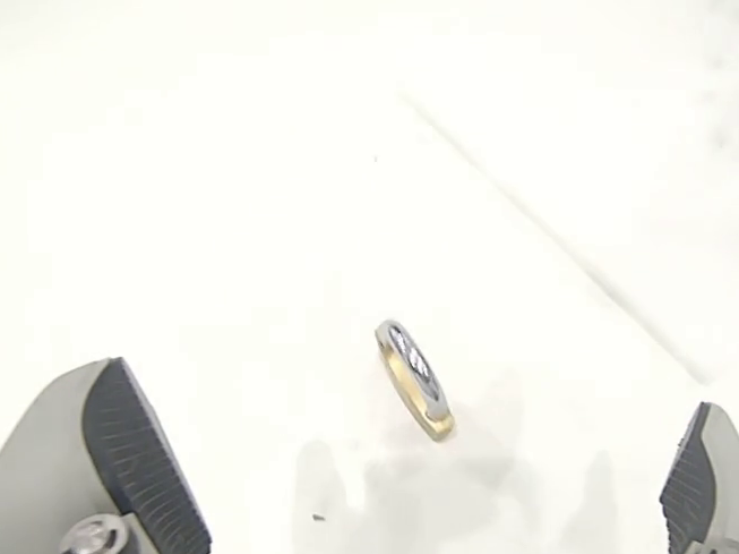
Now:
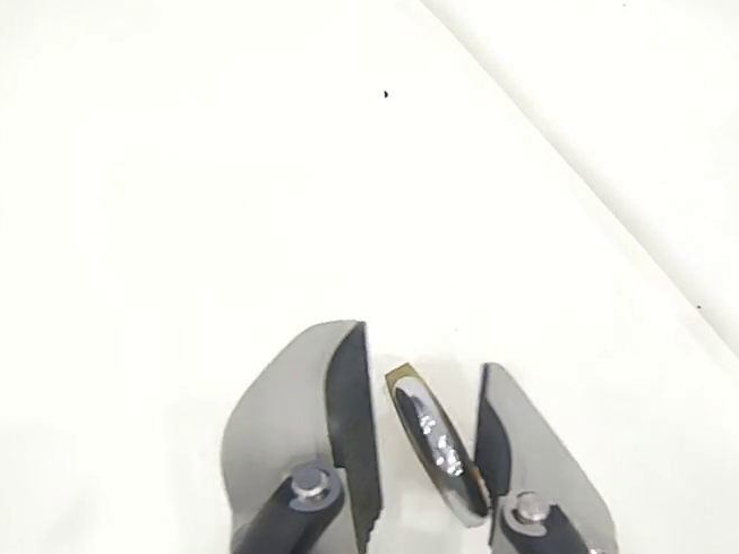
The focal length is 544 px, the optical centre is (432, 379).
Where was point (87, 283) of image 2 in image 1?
[162, 291]
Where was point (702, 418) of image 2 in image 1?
[618, 373]
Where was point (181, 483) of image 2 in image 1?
[225, 430]
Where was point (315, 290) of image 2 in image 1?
[324, 290]
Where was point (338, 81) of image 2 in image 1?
[340, 150]
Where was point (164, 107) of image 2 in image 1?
[219, 172]
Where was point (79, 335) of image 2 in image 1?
[155, 327]
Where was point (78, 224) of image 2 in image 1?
[157, 251]
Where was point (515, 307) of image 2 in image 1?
[470, 296]
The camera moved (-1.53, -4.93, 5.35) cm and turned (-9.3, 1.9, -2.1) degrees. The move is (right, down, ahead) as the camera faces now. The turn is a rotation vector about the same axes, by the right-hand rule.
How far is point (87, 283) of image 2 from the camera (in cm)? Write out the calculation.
In image 1: (162, 291)
Lens distortion: too large to triangulate
Depth: about 16.3 cm
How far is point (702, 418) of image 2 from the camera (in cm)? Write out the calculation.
In image 1: (618, 373)
Lens distortion: small
Corrected for the turn = (618, 373) rotated by (9.3, -1.9, 2.1) degrees = (602, 291)
Parallax in y = 291 - 418 = -127 px
Pixels from centre = 291 - 379 = -88 px
Depth = (focal length * move down - pixels from centre * move ahead) / parallax = (544 * (-4.93) - (-88) * 5.35) / (-127) = (-2681.92 - (-470.8)) / (-127) = -2211.12 / (-127) = 17.4 cm
